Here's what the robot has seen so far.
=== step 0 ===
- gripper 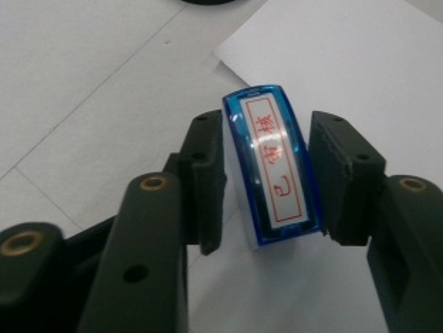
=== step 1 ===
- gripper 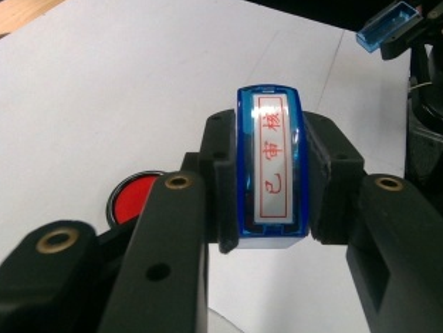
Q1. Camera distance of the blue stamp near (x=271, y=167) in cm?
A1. ~9.9 cm.

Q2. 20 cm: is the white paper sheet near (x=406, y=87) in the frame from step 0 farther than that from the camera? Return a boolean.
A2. False

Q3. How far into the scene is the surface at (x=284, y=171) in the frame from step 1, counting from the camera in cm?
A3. ~9.9 cm.

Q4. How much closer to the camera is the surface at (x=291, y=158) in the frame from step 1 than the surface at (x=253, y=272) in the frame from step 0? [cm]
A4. 3.0 cm.

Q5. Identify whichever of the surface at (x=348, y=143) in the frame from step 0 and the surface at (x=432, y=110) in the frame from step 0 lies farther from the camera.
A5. The surface at (x=432, y=110) in the frame from step 0.

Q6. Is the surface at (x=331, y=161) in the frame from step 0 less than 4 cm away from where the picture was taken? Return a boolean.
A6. False

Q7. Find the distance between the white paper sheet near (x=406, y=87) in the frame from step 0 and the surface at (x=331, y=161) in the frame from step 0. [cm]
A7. ~10.1 cm.

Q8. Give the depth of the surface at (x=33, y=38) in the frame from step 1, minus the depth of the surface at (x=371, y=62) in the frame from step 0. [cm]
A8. 24.7 cm.

